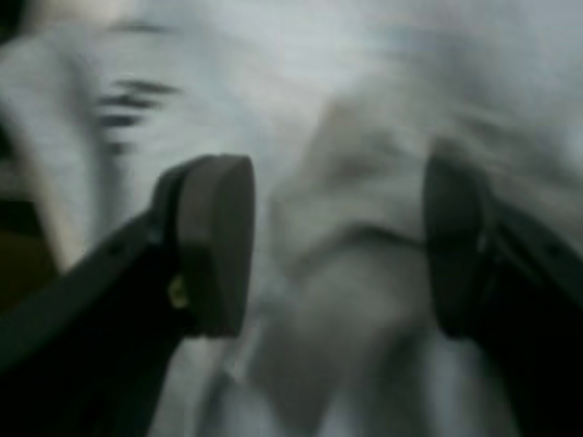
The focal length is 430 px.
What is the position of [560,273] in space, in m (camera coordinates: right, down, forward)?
(0.043, 0.009, 0.064)

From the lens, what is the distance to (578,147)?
0.098 meters

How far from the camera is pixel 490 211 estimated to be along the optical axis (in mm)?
79

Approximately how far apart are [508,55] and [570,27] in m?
0.016

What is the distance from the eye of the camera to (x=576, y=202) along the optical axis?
0.095m

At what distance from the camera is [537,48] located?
0.106 metres

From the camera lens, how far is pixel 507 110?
0.110 metres

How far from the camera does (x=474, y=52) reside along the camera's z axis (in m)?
0.118

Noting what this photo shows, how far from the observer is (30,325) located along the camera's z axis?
2.56 inches

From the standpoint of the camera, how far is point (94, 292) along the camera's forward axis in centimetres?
7.1

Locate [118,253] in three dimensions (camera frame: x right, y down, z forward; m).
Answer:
(-0.030, 0.006, 0.080)

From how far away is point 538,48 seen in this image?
10.6 cm

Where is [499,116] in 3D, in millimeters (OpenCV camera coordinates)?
(56, -27, 110)
